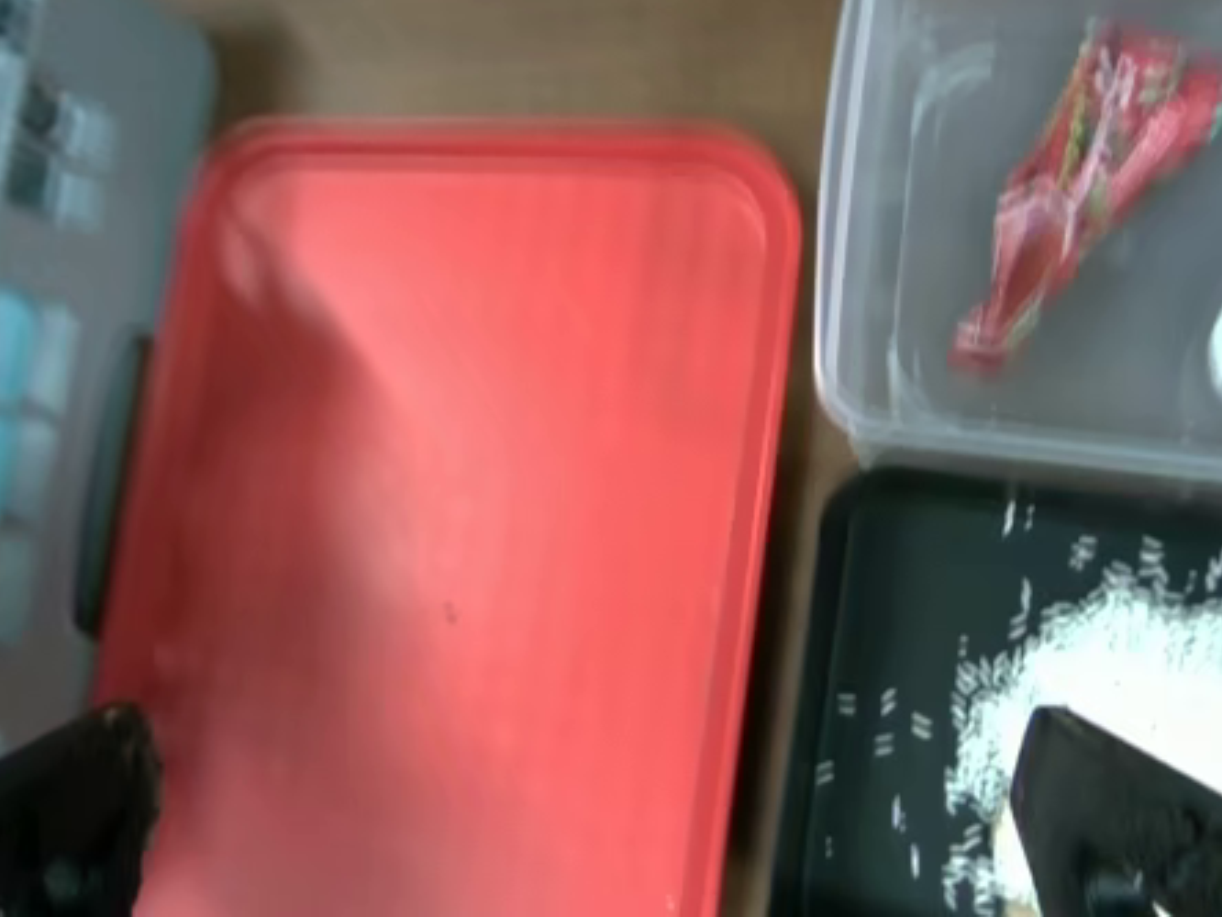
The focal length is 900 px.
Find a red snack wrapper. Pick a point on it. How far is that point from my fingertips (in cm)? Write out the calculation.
Where the fingertips would meet: pixel (584, 747), depth ≈ 9.5 cm
Red snack wrapper: pixel (1149, 92), depth ≈ 31.5 cm
Forward = object depth − fingertip depth = 31.5 − 9.5 = 22.0 cm
Right of the fingertips ≈ 20.1 cm
Down from the fingertips ≈ -15.1 cm
Total distance = √(forward² + right² + down²) = √(22.0² + 20.1² + (-15.1)²) = 33.4 cm
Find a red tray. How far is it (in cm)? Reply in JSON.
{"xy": [444, 535], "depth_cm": 38.8}
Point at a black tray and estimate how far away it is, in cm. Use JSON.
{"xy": [920, 571], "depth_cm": 33.1}
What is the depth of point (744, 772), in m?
0.340
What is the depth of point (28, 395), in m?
0.386
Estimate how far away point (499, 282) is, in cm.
39.7
